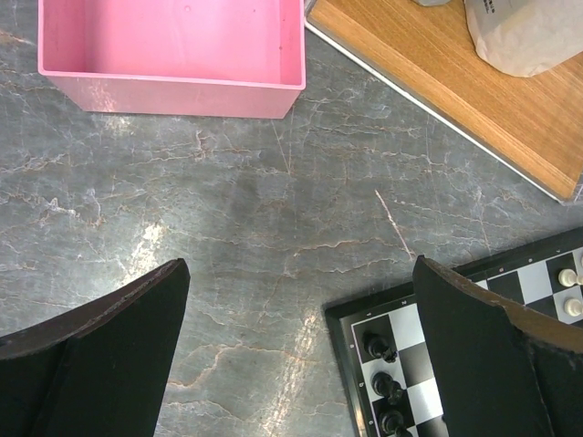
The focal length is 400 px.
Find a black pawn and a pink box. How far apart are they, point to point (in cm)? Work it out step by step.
Black pawn: pixel (386, 387), depth ≈ 30.0 cm
Pink box: pixel (152, 57), depth ≈ 29.5 cm
Difference across the image ≈ 30.7 cm
Depth difference = 30.0 − 29.5 = 0.5 cm
Total distance = √(difference across the image² + depth difference²) = √(30.7² + 0.5²) = 30.7 cm
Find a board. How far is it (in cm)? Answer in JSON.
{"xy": [517, 273], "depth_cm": 34.6}
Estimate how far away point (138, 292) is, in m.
0.106
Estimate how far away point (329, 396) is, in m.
0.320
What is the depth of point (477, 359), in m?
0.095
